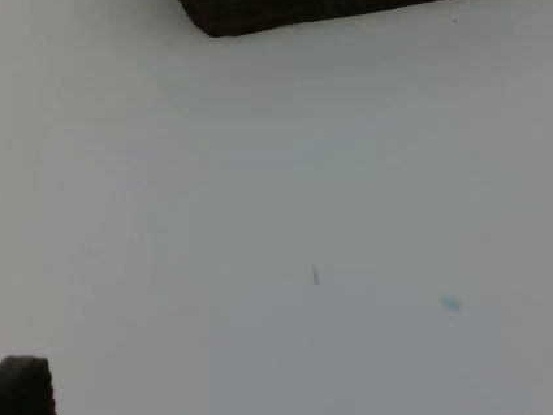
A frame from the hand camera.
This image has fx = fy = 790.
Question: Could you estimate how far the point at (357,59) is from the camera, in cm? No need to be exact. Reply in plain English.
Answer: In camera coordinates, the point at (357,59) has a depth of 52 cm.

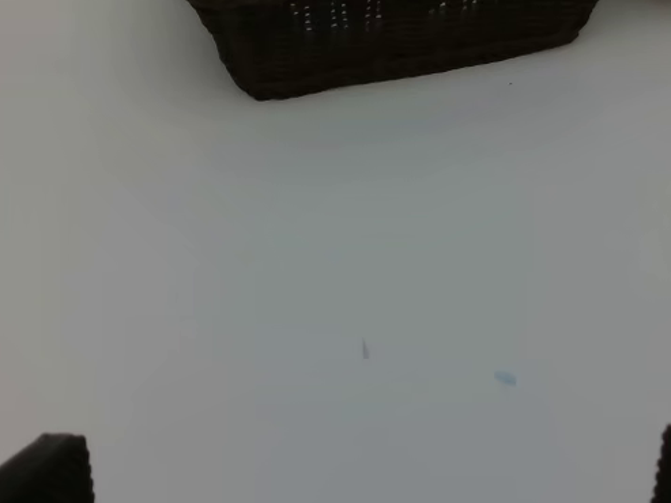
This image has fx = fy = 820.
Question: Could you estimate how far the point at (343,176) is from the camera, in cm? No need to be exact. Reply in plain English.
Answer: In camera coordinates, the point at (343,176) has a depth of 50 cm.

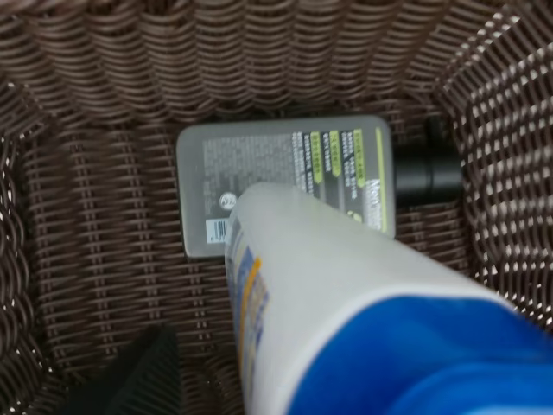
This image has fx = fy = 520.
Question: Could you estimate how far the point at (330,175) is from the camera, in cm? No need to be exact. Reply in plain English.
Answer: In camera coordinates, the point at (330,175) has a depth of 22 cm.

